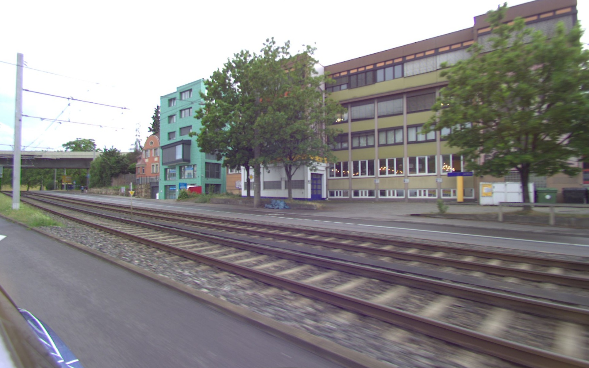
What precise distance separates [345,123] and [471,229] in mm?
24542

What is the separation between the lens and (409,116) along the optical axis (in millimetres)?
31974

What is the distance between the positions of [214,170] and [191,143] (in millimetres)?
6864

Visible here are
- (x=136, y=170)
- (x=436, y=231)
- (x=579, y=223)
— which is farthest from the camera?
(x=136, y=170)

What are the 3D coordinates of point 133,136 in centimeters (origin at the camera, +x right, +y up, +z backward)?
(-3762, 1082, -7384)

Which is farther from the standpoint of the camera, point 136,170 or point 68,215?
point 136,170

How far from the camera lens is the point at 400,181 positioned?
106ft

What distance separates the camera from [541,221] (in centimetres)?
1424

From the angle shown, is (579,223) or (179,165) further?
(179,165)

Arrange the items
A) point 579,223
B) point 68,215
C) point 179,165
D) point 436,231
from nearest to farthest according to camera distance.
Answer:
1. point 436,231
2. point 579,223
3. point 68,215
4. point 179,165

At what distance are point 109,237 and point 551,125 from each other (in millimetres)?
18798

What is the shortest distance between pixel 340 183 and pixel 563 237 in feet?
83.7

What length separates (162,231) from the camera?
10975 millimetres

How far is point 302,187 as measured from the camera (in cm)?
3409

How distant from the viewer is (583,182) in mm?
22872

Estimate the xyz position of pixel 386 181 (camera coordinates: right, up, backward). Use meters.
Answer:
(10.46, 0.18, -33.13)

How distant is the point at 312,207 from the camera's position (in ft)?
78.7

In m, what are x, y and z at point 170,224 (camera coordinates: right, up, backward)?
(-5.13, -1.72, -13.16)

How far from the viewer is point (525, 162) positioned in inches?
608

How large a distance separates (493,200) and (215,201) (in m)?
26.5

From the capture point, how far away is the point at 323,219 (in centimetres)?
1791

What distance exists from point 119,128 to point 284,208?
1377 cm

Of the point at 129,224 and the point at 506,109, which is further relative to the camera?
the point at 506,109
